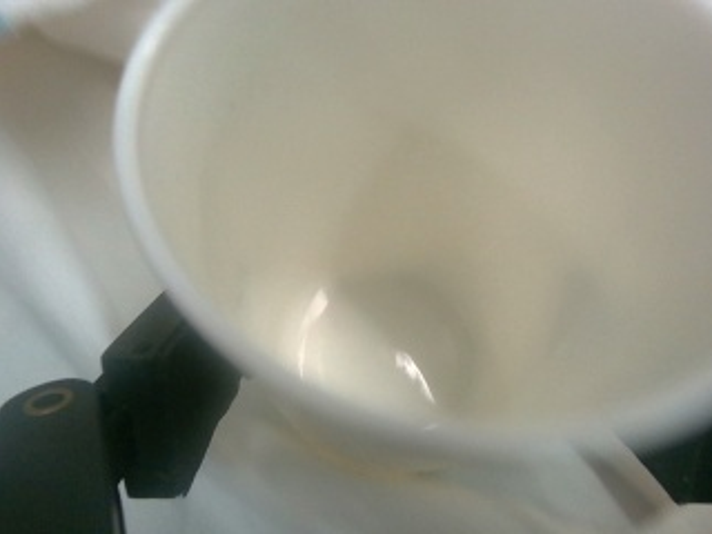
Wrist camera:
camera-nearest of the spot at pixel (279,410) and the spot at pixel (43,357): the spot at pixel (279,410)
the spot at pixel (305,325) observed depth: 14 cm
the spot at pixel (314,432) distance from lens: 11 cm
